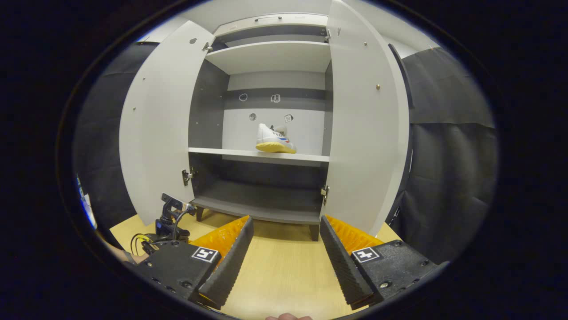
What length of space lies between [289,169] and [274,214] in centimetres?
27.9

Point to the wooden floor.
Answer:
(284,284)

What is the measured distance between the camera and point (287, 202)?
1.568 ft

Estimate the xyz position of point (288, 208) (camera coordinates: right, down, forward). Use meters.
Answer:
(0.010, 0.162, 0.438)

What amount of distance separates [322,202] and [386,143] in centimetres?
28.7

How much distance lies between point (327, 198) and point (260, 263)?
0.28m

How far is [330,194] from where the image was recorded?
1.032 feet

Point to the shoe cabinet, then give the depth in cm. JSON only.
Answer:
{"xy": [266, 155], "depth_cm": 37.5}

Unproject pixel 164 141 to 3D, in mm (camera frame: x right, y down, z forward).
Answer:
(-345, -72, 292)

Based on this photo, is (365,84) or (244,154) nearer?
(365,84)

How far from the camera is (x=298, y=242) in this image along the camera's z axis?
40.7 centimetres

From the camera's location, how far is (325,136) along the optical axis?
52.9cm

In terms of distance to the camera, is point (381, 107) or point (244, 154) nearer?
point (381, 107)

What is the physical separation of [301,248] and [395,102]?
18.69 inches

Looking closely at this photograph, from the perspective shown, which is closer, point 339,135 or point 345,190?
point 345,190

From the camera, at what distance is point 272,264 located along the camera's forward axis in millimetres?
303

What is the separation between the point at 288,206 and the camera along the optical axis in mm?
451

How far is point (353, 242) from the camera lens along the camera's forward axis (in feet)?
0.28

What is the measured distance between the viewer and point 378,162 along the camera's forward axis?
13.7 centimetres
